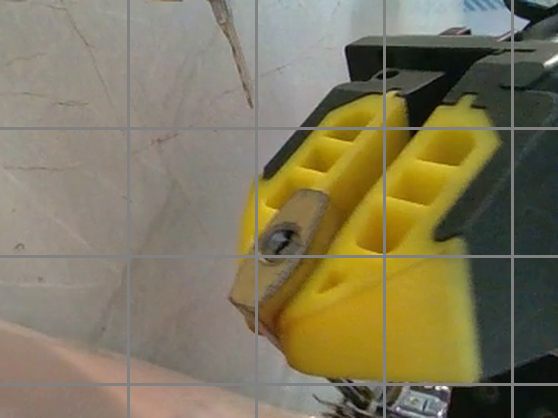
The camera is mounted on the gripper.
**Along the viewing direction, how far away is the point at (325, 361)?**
12.5 cm

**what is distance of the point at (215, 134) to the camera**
22.1 cm

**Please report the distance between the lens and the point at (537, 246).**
12.7 cm

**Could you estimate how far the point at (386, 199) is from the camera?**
12.8 cm

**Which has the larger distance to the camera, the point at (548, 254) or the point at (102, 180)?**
the point at (102, 180)

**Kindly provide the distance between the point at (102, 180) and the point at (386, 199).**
8.1 cm

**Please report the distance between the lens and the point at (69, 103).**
15.1 cm

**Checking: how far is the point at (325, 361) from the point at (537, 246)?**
4.8 cm

